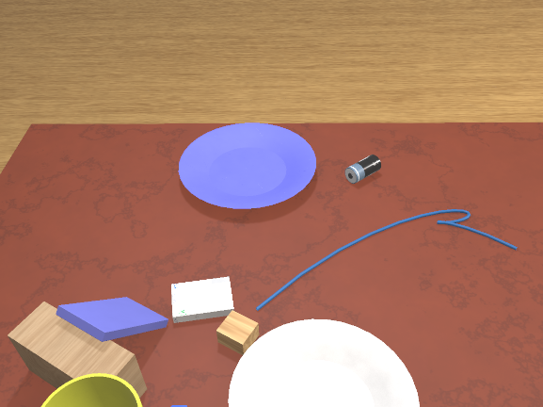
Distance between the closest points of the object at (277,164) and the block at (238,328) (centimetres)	17.5
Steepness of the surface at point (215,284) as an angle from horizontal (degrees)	0
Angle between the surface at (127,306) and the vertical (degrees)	47
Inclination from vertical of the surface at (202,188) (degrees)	68
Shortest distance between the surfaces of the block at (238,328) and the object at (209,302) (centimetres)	1.0
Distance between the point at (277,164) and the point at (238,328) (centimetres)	32.2
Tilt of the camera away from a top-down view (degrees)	48
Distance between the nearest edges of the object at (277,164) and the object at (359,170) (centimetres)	4.3
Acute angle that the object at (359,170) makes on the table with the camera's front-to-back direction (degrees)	53
